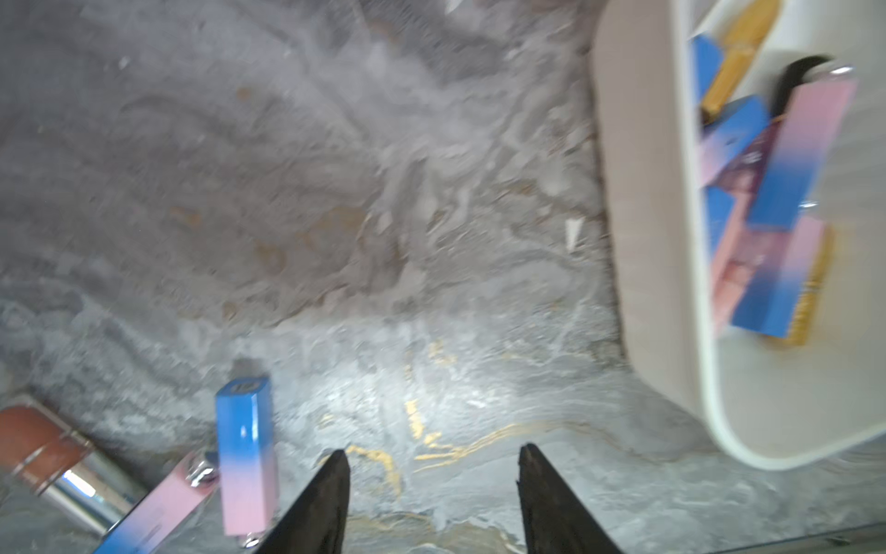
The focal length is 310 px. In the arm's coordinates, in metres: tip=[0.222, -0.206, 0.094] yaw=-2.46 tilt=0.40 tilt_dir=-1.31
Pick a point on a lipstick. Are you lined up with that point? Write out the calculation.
Lipstick: at (78, 495)
Where the gripper would land: (410, 363)
Offset right in the picture ≈ -0.153 m
Offset up in the picture ≈ -0.044 m
Picture right, in the arm's axes = (cos(yaw), sin(yaw)) = (cos(-2.46), sin(-2.46)) = (-0.777, -0.630)
Picture up, in the arm's axes = (-sin(yaw), cos(yaw)) = (0.630, -0.777)
Move = offset right · picture right + offset up · picture up = -0.153 · (-0.777, -0.630) + (-0.044) · (0.630, -0.777) = (0.091, 0.131) m
Goal = tip + move = (0.222, -0.206) + (0.091, 0.131) = (0.313, -0.075) m
Distance to move = √(0.091² + 0.131²) = 0.160 m
Lined up (within 0.02 m)? 0.160 ≥ 0.02, so no
